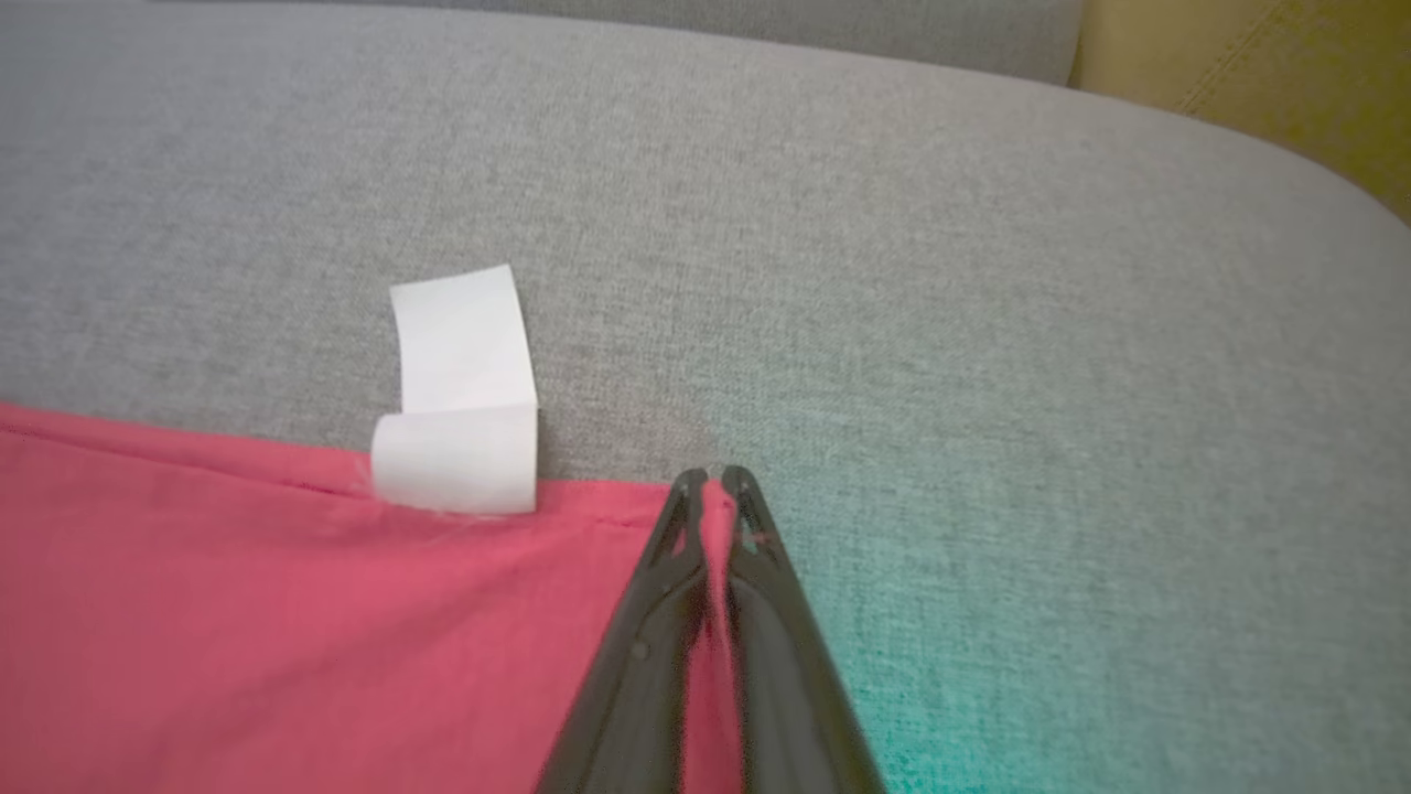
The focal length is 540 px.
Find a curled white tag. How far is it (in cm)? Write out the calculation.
Pixel: (463, 419)
Endpoints: (400, 388), (535, 388)
Apparent size = 535 - 400 = 135 px
Physical size ~ 2.7 cm
Distance = focal length * physical size / apparent size = 540 * 2.7 / 135 = 10.8 cm
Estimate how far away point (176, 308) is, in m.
0.112
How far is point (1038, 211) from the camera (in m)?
0.150
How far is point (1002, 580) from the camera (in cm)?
10.5
